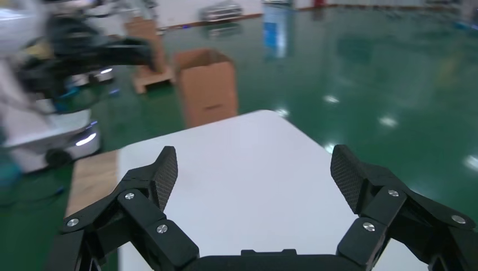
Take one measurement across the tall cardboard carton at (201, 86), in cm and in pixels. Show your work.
Physical size ≈ 29.9 cm
Opposite edges: (178, 91), (235, 81)
Size in pixels = √((235 − 178)² + (91 − 81)²) = 58 px
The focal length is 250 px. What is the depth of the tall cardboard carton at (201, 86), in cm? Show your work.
Depth = focal length × physical size / size in pixels = 250 × 29.9 / 58 = 128.9 cm
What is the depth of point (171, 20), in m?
5.539
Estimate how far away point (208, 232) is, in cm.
53.6
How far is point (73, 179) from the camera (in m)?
1.727
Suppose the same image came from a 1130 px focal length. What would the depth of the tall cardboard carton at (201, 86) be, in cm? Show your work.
Depth = focal length × physical size / size in pixels = 1130 × 29.9 / 58 = 582.5 cm
